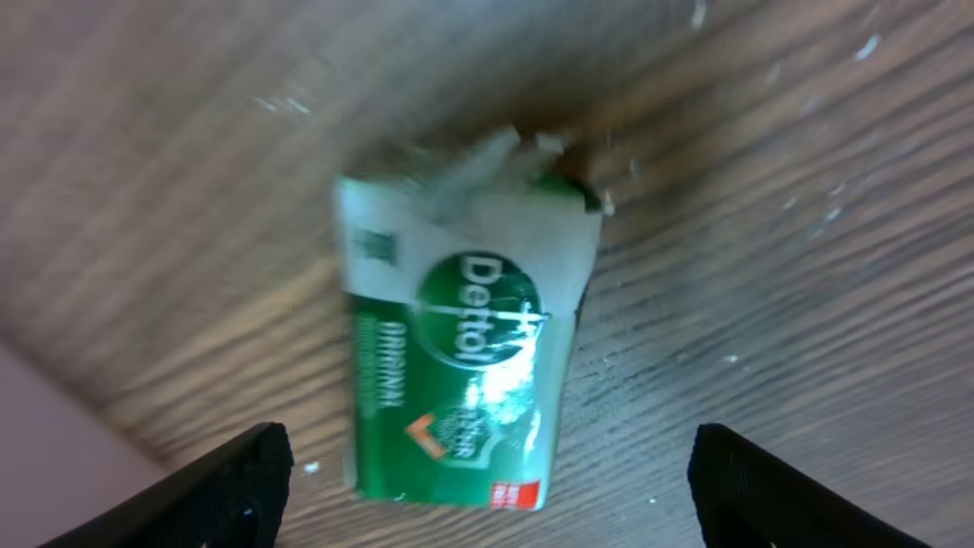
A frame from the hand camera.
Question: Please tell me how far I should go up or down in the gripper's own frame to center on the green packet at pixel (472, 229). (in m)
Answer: Up: 0.037 meters

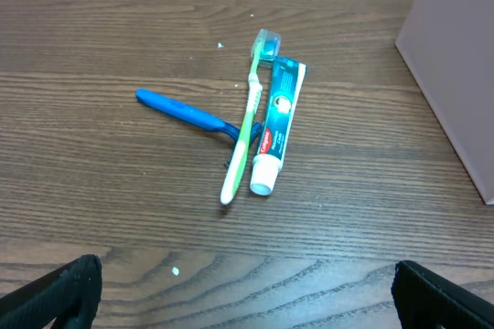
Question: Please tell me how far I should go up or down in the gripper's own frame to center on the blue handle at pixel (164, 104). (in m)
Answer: Up: 0.010 meters

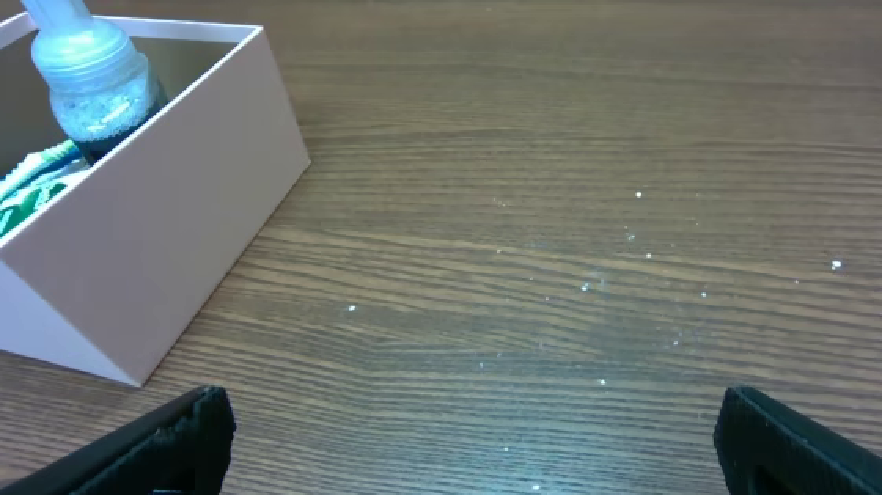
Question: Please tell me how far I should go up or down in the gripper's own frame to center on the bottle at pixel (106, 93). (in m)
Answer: Up: 0.030 meters

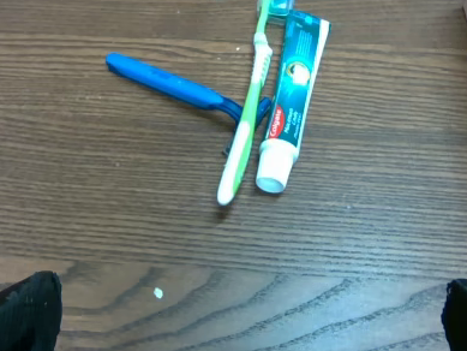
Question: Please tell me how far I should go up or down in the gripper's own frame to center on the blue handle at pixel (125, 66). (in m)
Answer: Up: 0.013 meters

